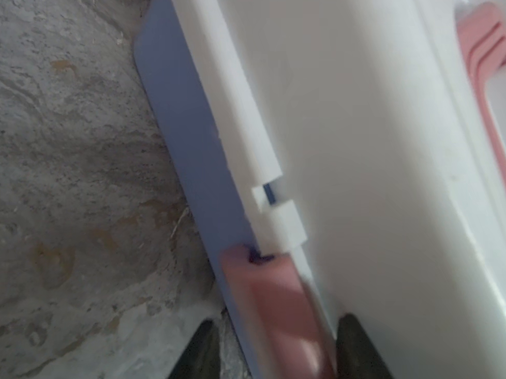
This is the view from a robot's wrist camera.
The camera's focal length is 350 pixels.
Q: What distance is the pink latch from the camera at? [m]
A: Estimated at 0.093 meters.
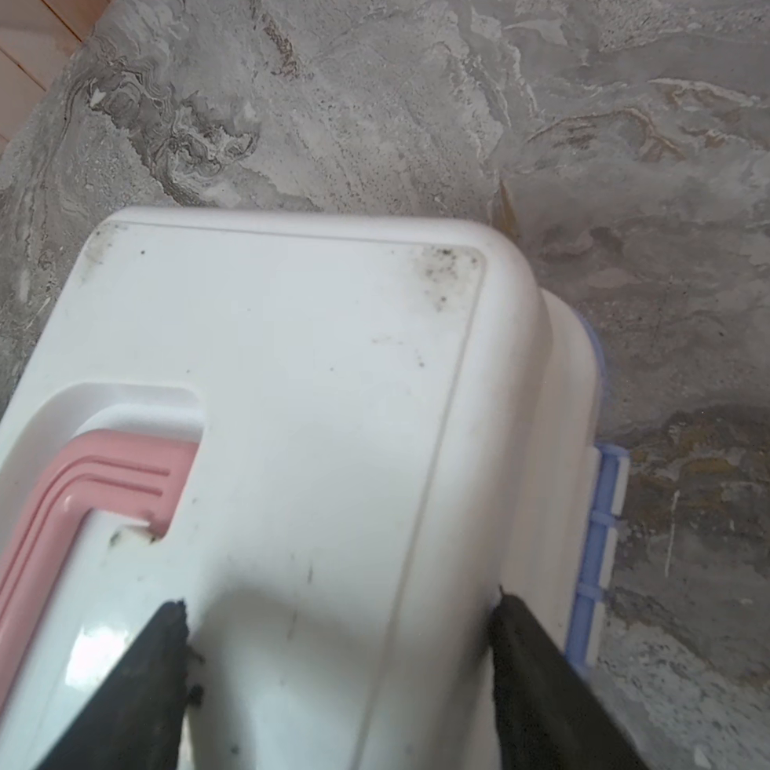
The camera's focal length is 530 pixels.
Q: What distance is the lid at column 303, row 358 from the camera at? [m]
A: Estimated at 0.107 meters.
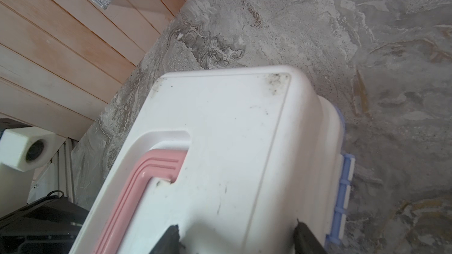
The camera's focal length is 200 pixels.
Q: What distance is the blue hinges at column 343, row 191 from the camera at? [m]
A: Estimated at 0.114 meters.
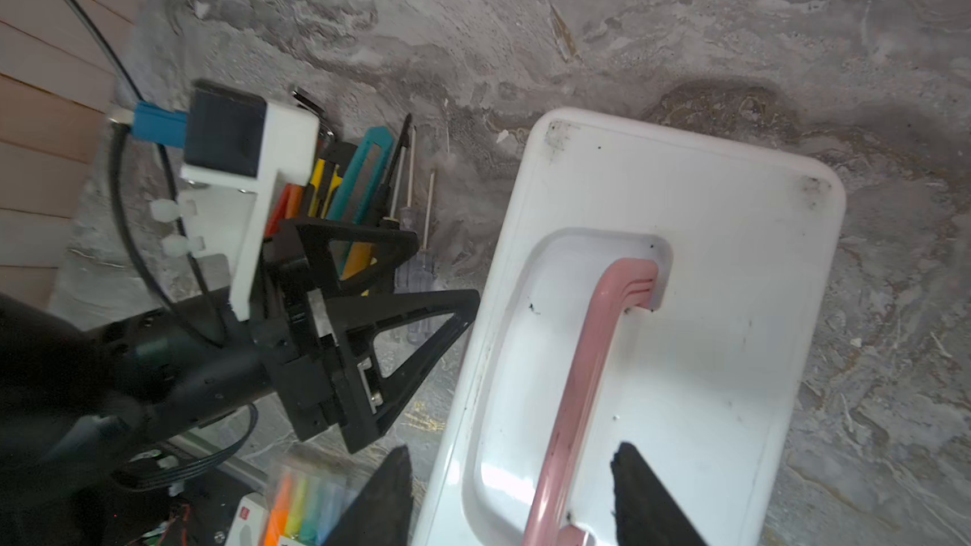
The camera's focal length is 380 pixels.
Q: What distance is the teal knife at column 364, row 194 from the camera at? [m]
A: Estimated at 0.342 meters.
